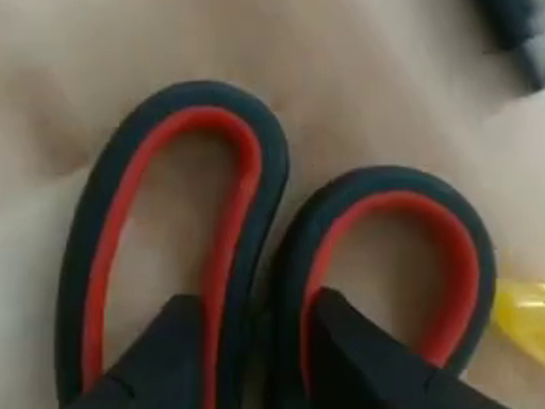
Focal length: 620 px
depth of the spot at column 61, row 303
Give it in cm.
8.7 cm
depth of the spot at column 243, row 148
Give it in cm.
9.5 cm
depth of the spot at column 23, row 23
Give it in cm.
8.6 cm
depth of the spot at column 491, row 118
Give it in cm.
10.9 cm
